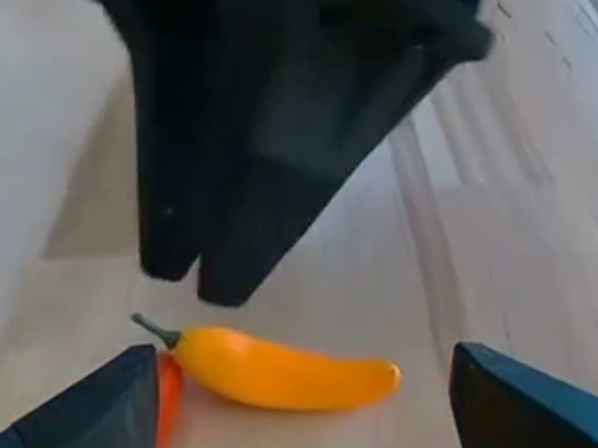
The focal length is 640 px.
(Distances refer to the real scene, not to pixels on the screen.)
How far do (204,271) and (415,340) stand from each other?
0.065 meters

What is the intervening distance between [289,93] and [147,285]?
0.277ft

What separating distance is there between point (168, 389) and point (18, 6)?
0.745 feet

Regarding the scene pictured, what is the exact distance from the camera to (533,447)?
0.081m

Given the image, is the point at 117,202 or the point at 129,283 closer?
the point at 129,283

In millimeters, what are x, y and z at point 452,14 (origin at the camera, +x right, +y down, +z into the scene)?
(30, -41, 130)

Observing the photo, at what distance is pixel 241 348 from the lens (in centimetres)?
15.6

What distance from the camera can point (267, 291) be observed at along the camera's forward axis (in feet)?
0.607

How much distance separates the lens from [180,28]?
0.509 ft

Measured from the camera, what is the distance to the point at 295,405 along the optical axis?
6.14 inches

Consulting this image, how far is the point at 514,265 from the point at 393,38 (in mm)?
87

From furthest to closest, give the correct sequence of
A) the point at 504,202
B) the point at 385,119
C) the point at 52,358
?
1. the point at 504,202
2. the point at 52,358
3. the point at 385,119

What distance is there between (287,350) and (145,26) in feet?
0.283

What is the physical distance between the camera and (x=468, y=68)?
255mm

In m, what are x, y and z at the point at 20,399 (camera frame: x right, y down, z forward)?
(-0.074, 0.046, 0.162)

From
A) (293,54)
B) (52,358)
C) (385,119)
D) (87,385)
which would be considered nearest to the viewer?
(87,385)

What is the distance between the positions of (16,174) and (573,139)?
0.193 meters

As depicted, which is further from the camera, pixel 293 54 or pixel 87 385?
pixel 293 54

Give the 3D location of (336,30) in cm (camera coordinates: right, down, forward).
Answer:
(0.7, -3.8, 12.9)

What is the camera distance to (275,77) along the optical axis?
0.126 meters

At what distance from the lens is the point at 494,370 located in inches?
3.66

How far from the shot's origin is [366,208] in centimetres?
20.6

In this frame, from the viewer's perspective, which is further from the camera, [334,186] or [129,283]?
[129,283]
